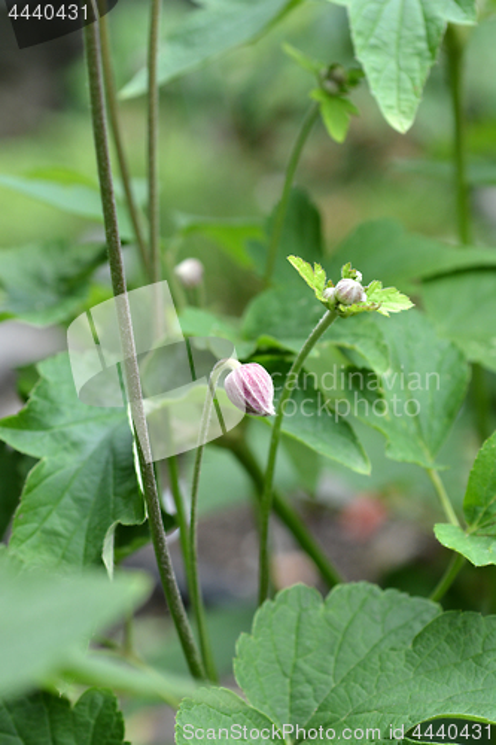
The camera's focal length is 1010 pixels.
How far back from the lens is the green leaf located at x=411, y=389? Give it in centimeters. approx. 44.1 centimetres
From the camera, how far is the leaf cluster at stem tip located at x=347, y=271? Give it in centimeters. approx. 33.8 centimetres
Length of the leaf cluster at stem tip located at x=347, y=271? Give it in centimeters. approx. 4.4 centimetres
